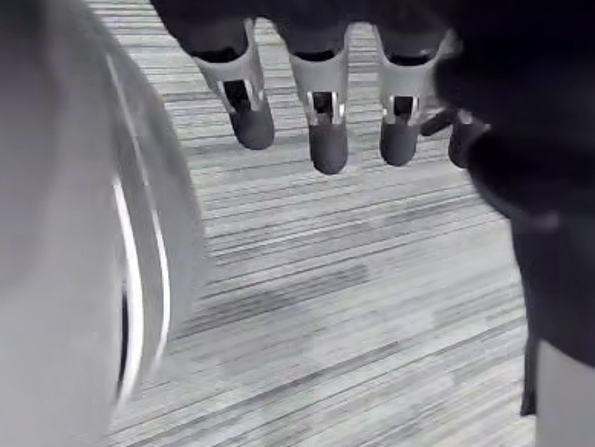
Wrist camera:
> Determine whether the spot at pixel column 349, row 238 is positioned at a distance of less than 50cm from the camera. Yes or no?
No.
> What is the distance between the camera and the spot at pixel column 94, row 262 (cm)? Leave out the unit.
12.6
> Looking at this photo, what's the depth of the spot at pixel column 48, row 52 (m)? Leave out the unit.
0.113
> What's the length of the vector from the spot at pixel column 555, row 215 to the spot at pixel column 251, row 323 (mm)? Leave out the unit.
561
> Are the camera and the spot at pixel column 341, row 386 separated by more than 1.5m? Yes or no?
No.
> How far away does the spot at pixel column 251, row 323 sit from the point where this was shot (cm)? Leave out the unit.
60.3
